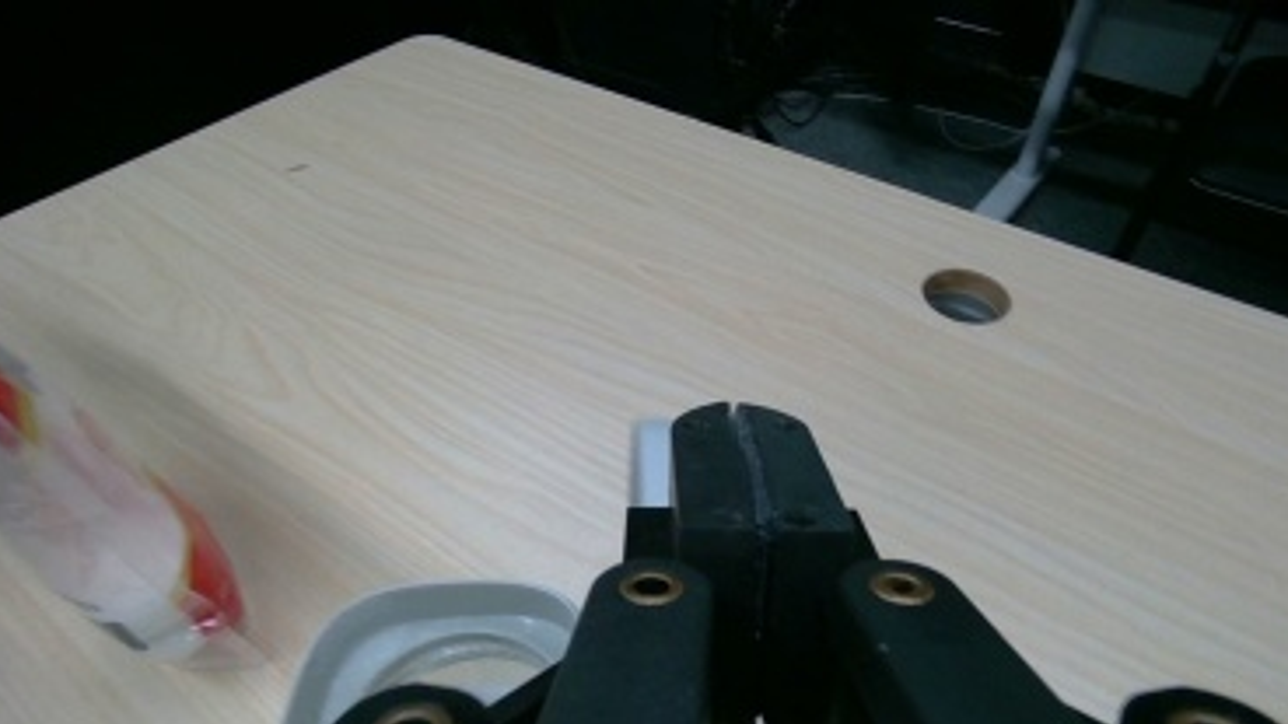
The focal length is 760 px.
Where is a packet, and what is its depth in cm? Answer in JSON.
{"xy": [113, 540], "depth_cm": 23.9}
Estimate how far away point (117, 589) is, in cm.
24.1
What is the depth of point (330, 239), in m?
0.479
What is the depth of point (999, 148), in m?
1.718
